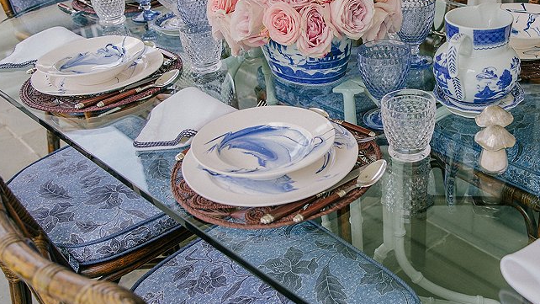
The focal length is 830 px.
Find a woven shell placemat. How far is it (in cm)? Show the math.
Pixel: (256, 213)
Edge pixels: (183, 208), (381, 156)
Size in pixels = √((381 - 183)² + (208 - 156)²) = 205 px
Physical size ≈ 31.6 cm
Distance = focal length · physical size / size in pixels = 830 · 31.6 / 205 = 127.9 cm
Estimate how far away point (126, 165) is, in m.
1.47
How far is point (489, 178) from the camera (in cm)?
138.5
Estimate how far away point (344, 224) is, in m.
1.32
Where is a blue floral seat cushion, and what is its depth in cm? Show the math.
Pixel: (87, 208)
Edge pixels: (18, 173), (154, 240)
Size in pixels = √((154 - 18)² + (240 - 173)²) = 152 px
Physical size ≈ 31.0 cm
Distance = focal length · physical size / size in pixels = 830 · 31.0 / 152 = 169.3 cm
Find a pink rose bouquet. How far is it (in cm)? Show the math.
Pixel: (303, 4)
Edge pixels: (208, 6), (399, 1)
Size in pixels = √((399 - 208)² + (6 - 1)²) = 191 px
Physical size ≈ 36.1 cm
Distance = focal length · physical size / size in pixels = 830 · 36.1 / 191 = 156.9 cm
